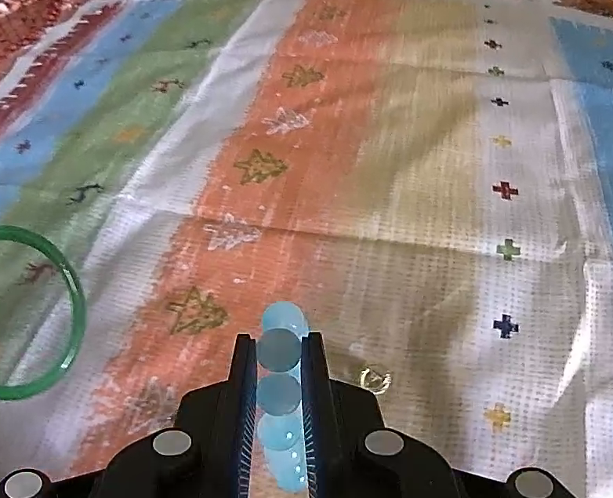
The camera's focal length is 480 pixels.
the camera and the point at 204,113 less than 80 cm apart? Yes.
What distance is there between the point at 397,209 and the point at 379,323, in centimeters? 9.1 cm.
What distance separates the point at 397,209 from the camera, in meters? 0.336 m.
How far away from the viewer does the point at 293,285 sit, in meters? 0.309 m.
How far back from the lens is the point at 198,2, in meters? 0.603 m.
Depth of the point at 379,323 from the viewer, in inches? 11.2 in.
